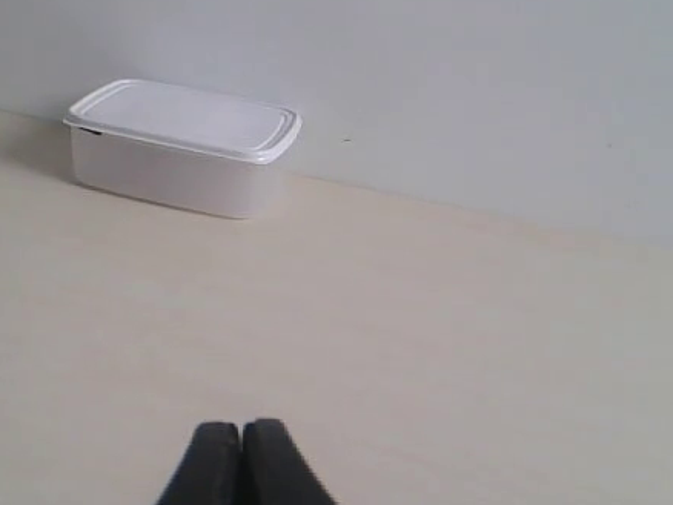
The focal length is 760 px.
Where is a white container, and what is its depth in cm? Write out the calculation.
Pixel: (163, 143)
Edges: (70, 125), (273, 165)
Apparent span = √((273 - 70)² + (165 - 125)²) = 207 px
Actual span ≈ 17.4 cm
Depth = focal length · actual span / apparent span = 760 · 17.4 / 207 = 63.9 cm
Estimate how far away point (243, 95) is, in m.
0.71
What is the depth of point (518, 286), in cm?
58.3
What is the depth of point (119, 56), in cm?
73.2
